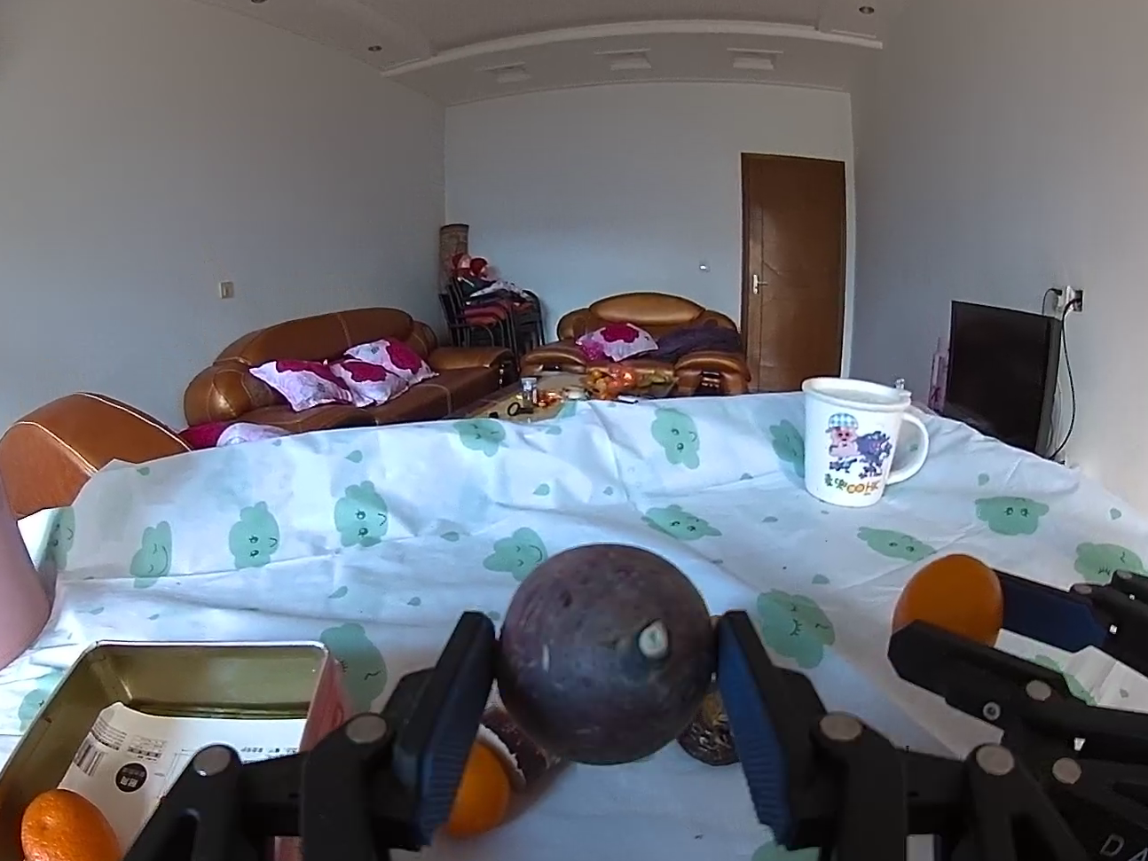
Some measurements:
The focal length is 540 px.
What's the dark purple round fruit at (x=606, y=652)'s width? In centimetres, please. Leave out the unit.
4.5
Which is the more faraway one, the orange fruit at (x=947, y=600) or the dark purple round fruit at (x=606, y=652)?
orange fruit
